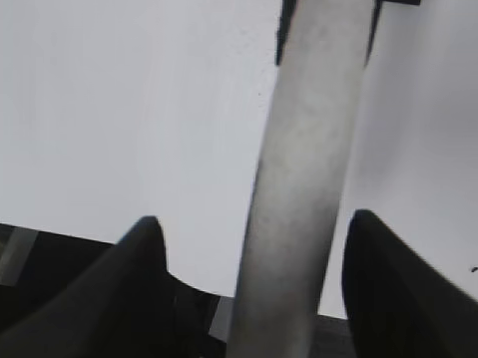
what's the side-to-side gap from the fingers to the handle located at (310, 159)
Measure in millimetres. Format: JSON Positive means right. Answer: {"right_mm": 9}
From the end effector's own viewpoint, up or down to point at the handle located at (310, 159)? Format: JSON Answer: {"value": "up"}
